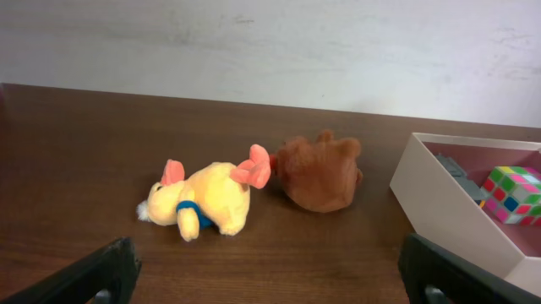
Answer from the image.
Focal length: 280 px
To line the gripper up with the brown plush toy, it needs to move 5.1 centimeters to the right.
The approach-axis offset between the TCP and the brown plush toy is 21.7 centimeters.
